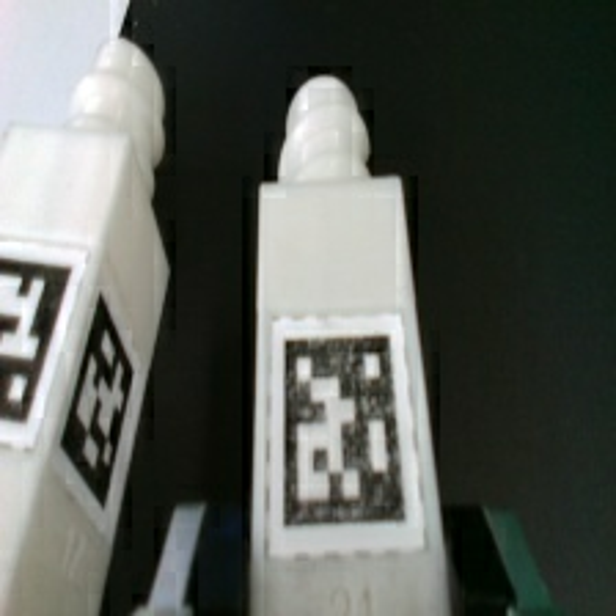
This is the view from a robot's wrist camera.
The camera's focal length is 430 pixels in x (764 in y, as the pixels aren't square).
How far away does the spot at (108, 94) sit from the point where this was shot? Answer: 11.1cm
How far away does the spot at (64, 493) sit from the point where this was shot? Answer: 8.1cm
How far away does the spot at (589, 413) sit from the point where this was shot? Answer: 10.7cm
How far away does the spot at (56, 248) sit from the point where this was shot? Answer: 8.9cm
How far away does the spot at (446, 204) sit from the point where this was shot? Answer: 12.8cm
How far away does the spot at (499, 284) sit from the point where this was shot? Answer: 11.9cm
